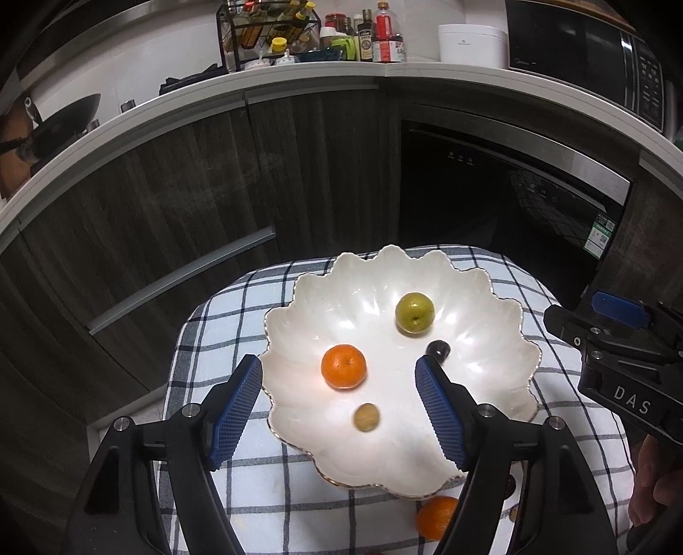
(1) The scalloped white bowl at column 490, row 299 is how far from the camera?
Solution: 0.273 meters
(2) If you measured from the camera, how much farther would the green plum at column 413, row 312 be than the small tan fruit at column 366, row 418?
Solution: 0.061 meters
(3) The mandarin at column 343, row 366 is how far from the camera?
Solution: 0.248 meters
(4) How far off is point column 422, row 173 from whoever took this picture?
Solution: 0.641 meters
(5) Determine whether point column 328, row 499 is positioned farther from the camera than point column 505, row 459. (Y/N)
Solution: Y
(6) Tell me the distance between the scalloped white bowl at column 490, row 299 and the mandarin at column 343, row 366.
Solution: 0.188 meters
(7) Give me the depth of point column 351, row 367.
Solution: 0.249 meters
